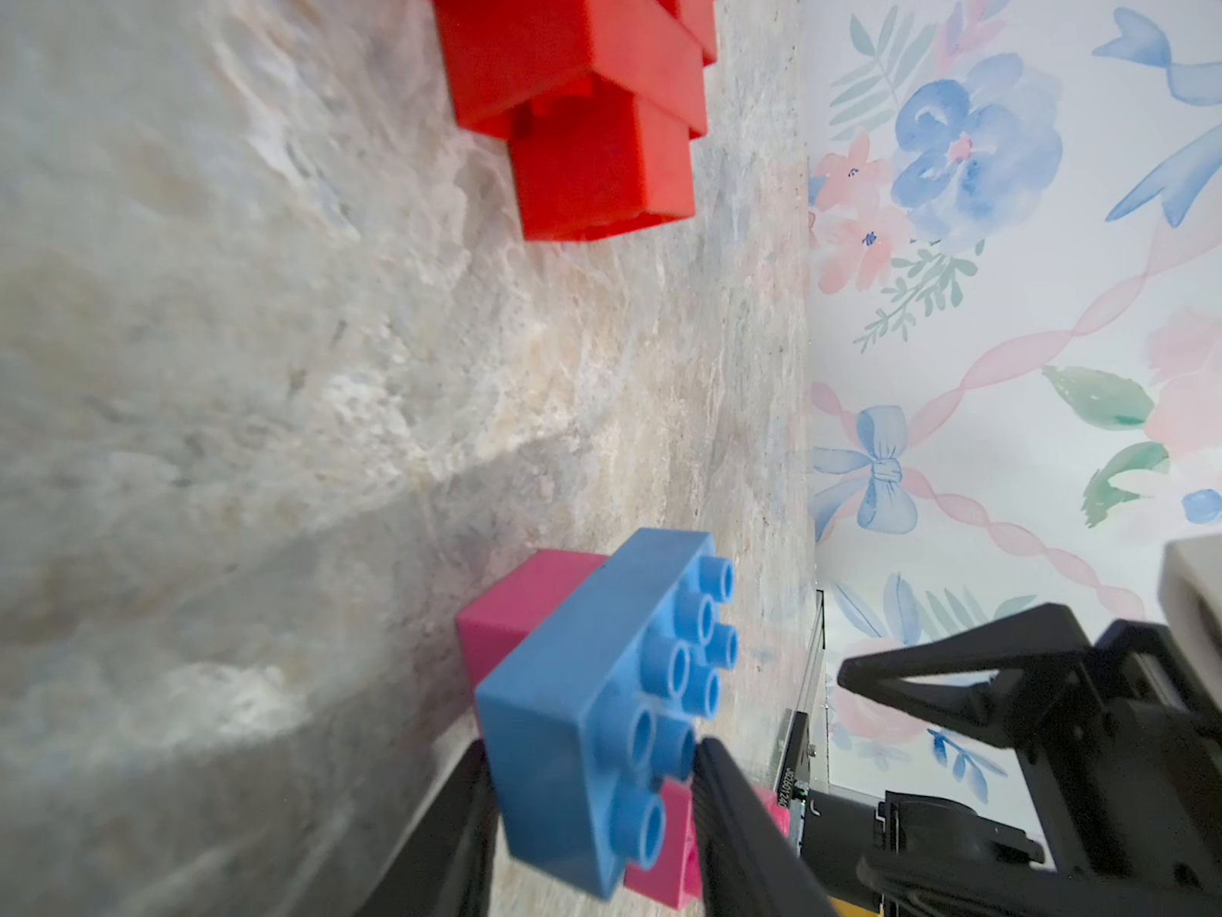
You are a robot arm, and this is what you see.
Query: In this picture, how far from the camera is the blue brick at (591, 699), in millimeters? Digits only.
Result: 72
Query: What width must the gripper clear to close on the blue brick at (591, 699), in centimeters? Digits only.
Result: 3
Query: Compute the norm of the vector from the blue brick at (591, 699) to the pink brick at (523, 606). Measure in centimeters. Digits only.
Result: 3
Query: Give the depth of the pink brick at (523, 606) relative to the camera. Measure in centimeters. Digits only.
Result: 10
